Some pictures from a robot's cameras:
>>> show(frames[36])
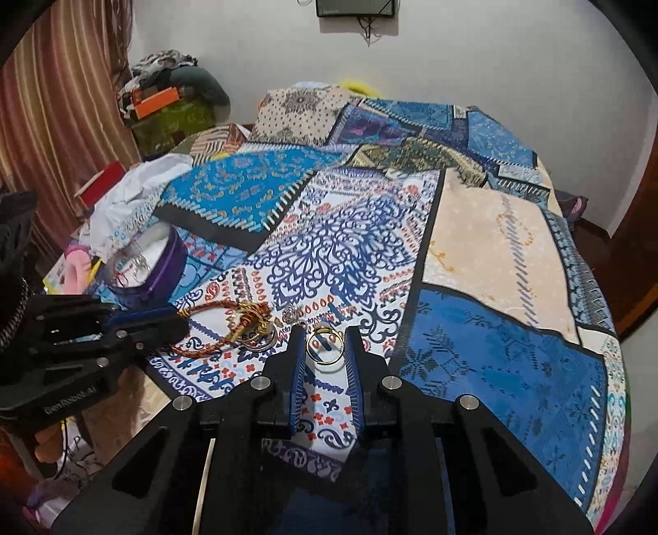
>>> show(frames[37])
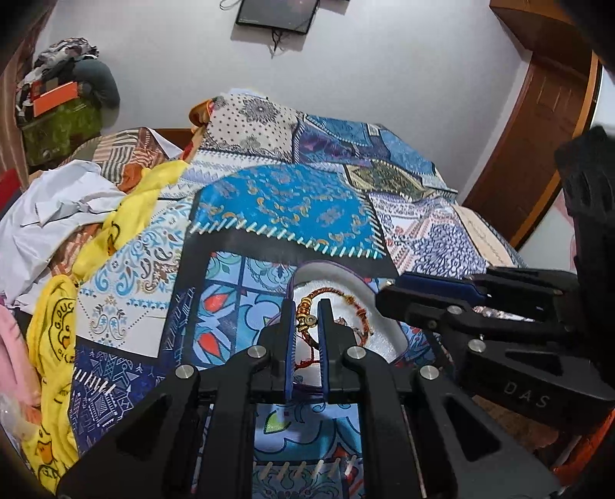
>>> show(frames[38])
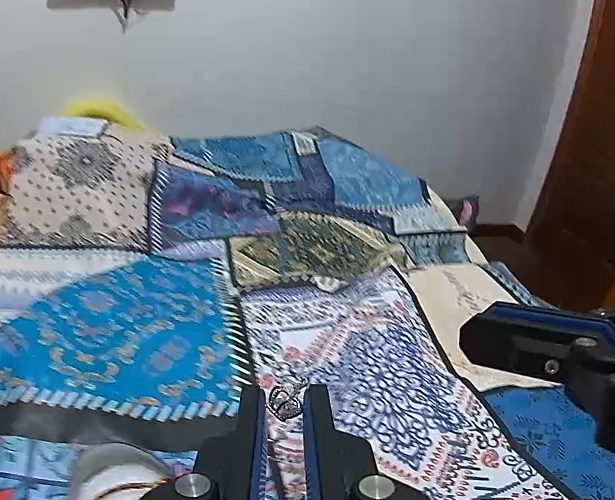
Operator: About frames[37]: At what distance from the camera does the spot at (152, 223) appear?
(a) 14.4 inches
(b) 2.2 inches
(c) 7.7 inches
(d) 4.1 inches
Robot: c
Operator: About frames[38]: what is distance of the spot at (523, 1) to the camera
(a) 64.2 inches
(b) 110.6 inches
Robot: a
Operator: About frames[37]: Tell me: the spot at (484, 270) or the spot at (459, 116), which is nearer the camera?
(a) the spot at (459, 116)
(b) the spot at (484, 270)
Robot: b
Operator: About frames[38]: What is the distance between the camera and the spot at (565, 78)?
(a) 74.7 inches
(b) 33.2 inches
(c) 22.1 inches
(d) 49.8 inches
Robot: a
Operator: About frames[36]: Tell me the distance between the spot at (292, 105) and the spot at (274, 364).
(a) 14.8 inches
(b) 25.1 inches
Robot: b
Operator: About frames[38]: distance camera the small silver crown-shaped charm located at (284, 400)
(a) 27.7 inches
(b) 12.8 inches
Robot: b
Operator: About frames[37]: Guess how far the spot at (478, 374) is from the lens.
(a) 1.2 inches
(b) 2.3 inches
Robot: b
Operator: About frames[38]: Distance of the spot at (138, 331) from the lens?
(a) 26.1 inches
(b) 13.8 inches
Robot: b
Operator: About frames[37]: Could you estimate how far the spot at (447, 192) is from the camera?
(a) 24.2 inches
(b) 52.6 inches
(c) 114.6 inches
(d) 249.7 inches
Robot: a
